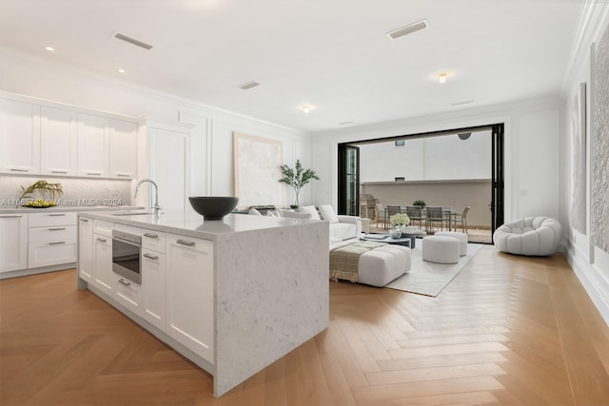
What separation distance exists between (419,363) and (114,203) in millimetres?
4930

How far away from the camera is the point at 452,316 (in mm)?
2607

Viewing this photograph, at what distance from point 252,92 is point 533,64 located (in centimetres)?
425

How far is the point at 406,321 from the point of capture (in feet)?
8.18

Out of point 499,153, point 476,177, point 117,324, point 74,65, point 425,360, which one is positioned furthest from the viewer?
point 476,177

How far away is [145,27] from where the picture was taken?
131 inches

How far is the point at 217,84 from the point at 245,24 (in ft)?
6.31

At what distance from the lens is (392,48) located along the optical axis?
12.4ft

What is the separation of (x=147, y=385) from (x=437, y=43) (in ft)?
14.0

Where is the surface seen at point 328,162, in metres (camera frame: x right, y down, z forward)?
(0.68, -1.15, 8.63)

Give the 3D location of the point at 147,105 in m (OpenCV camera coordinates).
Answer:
(-2.71, -1.69, 5.27)

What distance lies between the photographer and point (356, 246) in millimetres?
3963

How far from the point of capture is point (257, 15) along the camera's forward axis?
3.09 m

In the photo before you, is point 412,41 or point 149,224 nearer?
point 149,224

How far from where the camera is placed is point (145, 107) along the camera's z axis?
525cm

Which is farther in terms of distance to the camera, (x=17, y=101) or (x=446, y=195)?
(x=446, y=195)

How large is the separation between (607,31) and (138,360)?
4130 mm

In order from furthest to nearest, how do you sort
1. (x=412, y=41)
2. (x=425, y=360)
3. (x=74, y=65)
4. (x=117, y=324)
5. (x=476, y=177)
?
(x=476, y=177) → (x=74, y=65) → (x=412, y=41) → (x=117, y=324) → (x=425, y=360)

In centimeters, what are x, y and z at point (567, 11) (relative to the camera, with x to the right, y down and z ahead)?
(264, -192, 308)

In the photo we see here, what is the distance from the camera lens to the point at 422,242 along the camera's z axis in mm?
4754

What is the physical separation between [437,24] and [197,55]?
2.90m

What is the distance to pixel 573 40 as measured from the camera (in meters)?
3.60

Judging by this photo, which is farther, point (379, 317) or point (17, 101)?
point (17, 101)
